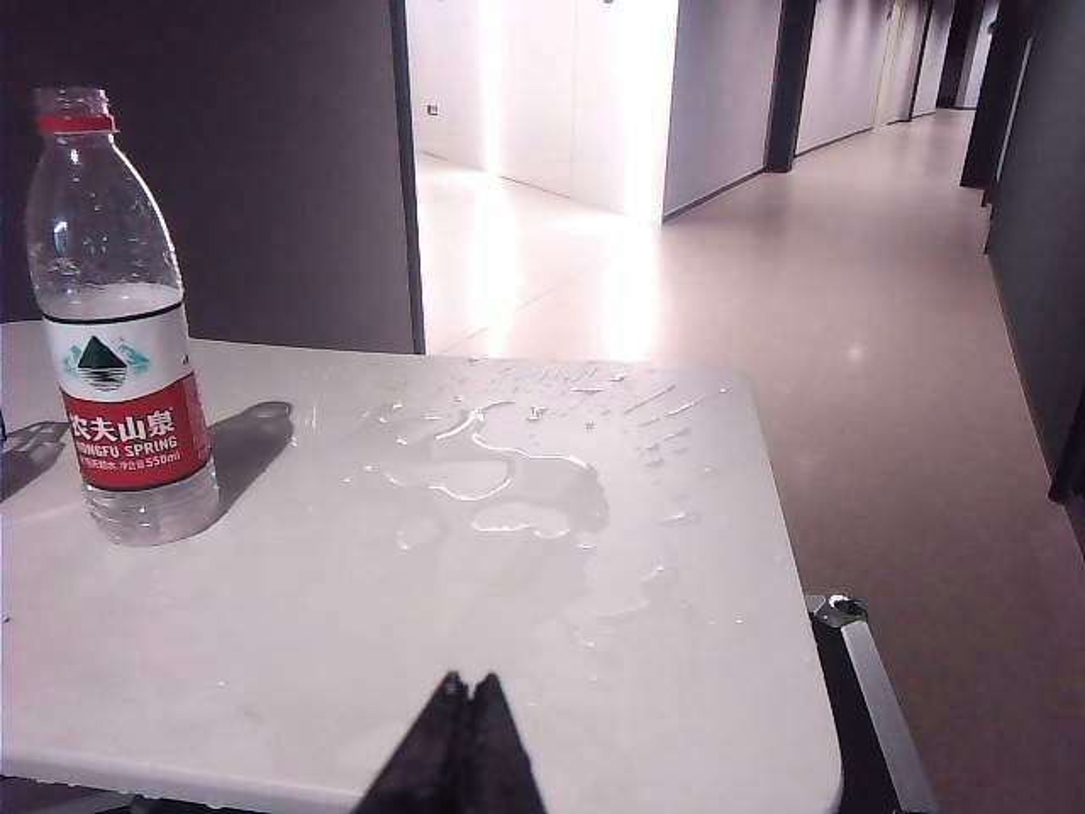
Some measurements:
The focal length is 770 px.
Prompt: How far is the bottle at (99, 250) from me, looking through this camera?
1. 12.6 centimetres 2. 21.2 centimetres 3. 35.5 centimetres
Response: 3.

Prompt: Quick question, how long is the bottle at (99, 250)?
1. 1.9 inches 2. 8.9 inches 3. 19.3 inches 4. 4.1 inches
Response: 2.

